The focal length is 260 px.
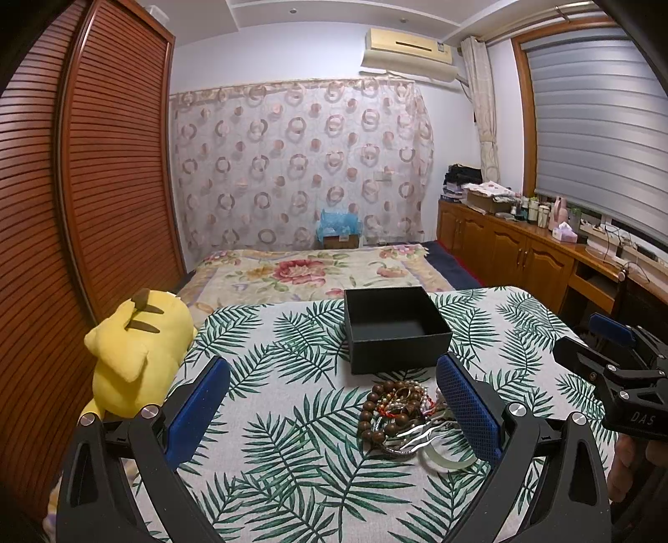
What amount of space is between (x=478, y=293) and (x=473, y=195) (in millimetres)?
1639

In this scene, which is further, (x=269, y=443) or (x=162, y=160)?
(x=162, y=160)

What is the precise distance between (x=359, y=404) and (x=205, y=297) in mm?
898

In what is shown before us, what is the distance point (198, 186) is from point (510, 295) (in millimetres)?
2290

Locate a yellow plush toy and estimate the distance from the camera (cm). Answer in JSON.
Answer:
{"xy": [138, 355], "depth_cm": 41.9}

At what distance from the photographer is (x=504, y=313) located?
0.41 m

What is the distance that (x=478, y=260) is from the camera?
1.77 meters

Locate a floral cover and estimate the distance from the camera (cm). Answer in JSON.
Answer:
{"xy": [309, 270], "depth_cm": 133.3}

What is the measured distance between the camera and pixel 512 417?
0.06m

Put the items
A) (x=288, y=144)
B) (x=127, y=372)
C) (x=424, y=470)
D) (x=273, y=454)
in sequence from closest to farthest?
(x=424, y=470) → (x=273, y=454) → (x=127, y=372) → (x=288, y=144)

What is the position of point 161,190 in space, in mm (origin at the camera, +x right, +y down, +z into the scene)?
(-852, -463, 998)

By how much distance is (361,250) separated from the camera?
153.5 centimetres

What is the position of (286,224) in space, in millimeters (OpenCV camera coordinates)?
(-416, -526, 2175)

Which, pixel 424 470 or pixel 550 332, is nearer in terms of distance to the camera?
pixel 424 470

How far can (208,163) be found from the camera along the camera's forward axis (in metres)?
1.83

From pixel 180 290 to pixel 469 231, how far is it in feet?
6.67

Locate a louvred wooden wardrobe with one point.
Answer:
(84, 188)

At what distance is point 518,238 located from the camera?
1.32 m

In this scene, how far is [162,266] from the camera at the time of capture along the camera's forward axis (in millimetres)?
1033

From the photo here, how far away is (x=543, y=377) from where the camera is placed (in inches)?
10.26
